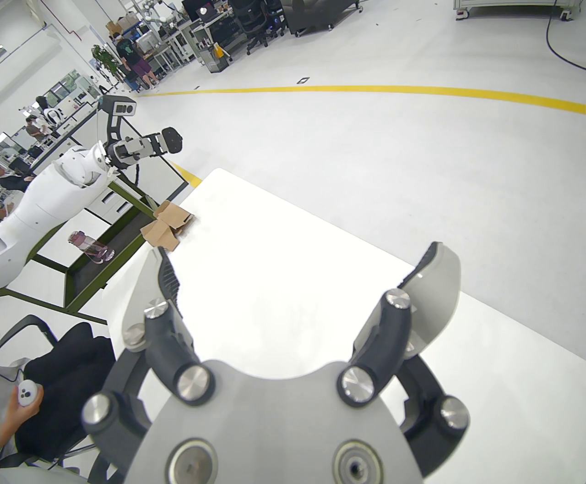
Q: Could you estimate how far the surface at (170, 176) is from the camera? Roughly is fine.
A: 182cm
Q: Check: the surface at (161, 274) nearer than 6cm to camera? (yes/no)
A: no
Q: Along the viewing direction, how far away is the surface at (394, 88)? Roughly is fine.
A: 169cm
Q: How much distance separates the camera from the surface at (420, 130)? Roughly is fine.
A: 134cm
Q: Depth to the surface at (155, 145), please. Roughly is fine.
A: 51cm
